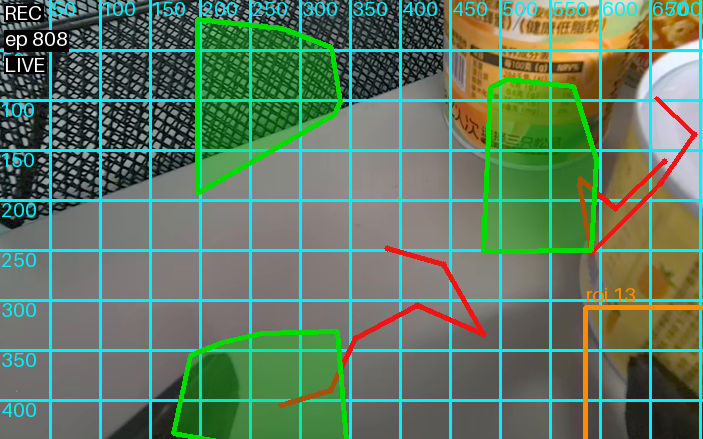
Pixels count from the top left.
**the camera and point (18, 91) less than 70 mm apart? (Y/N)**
N.

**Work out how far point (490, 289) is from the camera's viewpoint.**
122 mm.

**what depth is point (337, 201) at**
155 mm.

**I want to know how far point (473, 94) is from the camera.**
132 mm.

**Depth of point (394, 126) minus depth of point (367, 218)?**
26 mm.

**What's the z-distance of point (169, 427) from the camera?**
87 mm.

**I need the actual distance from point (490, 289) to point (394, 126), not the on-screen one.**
82 mm.

